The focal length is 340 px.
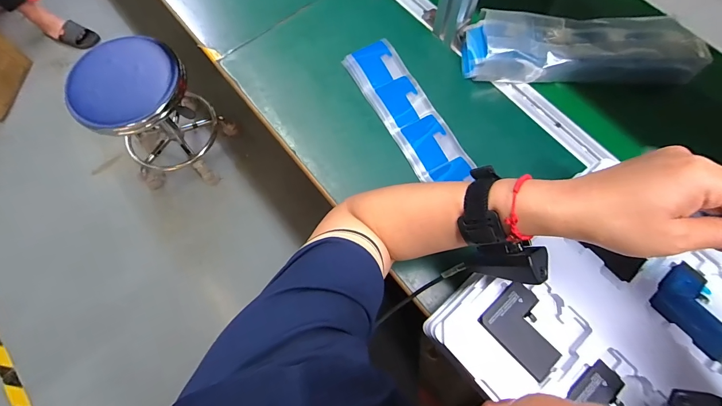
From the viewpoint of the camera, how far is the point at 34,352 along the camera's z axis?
3.431 feet

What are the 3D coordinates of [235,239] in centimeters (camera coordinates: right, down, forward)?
(-44.5, 12.9, 121.5)

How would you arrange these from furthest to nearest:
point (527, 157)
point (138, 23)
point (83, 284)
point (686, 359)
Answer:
point (138, 23) → point (83, 284) → point (527, 157) → point (686, 359)

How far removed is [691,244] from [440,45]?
0.428m

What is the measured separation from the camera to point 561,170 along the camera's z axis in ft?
1.513

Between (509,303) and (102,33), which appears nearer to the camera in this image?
(509,303)

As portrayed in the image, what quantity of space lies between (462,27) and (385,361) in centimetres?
51.3

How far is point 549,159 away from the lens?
1.555ft

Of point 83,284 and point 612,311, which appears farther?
point 83,284

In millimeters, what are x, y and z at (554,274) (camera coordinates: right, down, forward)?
(194, 72, 346)

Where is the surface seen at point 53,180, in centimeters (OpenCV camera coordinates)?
(-108.6, -8.0, 121.7)

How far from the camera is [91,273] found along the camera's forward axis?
45.66 inches

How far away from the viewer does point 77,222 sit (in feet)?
3.891

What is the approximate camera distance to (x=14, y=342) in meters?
1.066

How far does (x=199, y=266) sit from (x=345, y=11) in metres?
1.022

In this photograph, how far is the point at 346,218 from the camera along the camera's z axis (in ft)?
1.213

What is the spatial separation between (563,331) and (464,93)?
1.126 ft

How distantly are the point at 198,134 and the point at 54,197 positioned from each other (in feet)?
1.712

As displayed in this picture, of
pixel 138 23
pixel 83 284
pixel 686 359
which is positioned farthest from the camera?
pixel 138 23

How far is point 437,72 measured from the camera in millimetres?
522

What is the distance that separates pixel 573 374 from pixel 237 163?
46.47 inches

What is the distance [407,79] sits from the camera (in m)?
0.513

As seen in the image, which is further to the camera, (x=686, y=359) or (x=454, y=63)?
(x=454, y=63)
